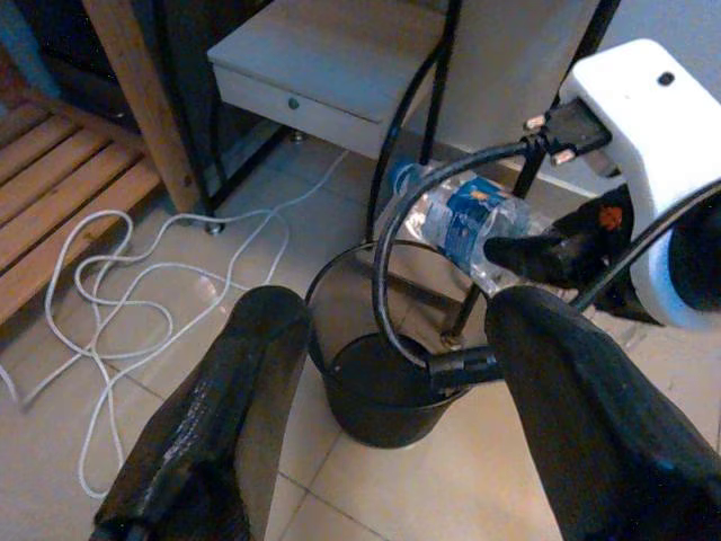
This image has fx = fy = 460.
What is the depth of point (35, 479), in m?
0.687
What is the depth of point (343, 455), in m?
0.732
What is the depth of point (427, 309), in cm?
85.2
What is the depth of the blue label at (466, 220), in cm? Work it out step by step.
Physical size ~ 5.3 cm
Edges: (448, 257), (486, 181)
Size in the image = sqrt((486 - 448)**2 + (257 - 181)**2) = 85 px
Distance from the camera = focal length * physical size / size in the image = 460 * 5.3 / 85 = 28.7 cm
